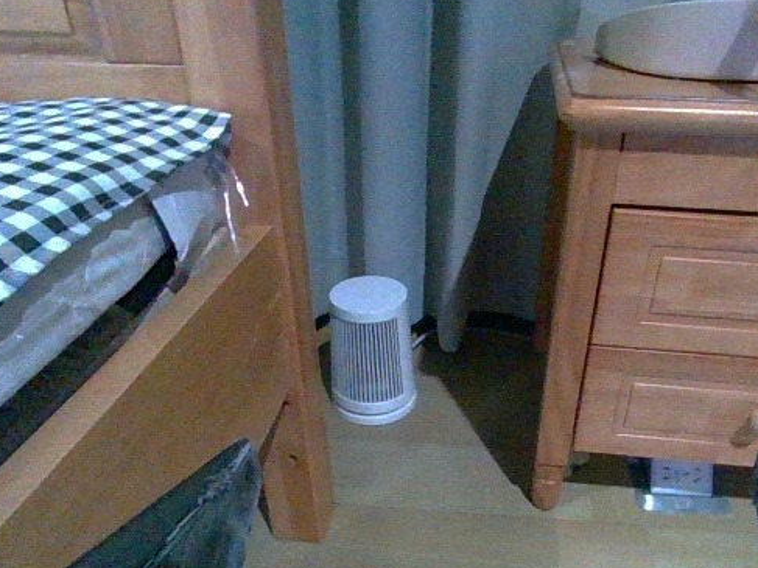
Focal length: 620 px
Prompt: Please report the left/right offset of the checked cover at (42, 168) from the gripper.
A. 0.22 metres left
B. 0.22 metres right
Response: A

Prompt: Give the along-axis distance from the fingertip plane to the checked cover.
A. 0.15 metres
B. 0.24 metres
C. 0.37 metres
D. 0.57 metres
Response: B

